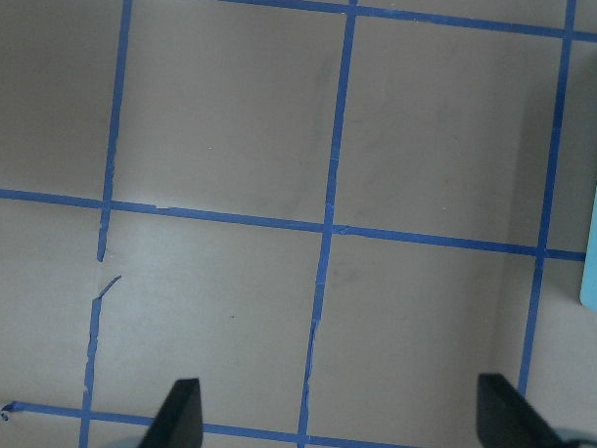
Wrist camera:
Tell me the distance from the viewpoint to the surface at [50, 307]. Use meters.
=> The surface at [50, 307] sits about 0.513 m away.
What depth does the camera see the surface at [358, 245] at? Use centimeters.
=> About 50.1 cm.
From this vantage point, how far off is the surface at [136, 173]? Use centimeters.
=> About 50.3 cm.
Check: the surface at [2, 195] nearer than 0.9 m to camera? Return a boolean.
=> true
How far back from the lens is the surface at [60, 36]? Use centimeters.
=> It's 49.6 cm away.
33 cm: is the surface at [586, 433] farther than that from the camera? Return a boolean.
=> true
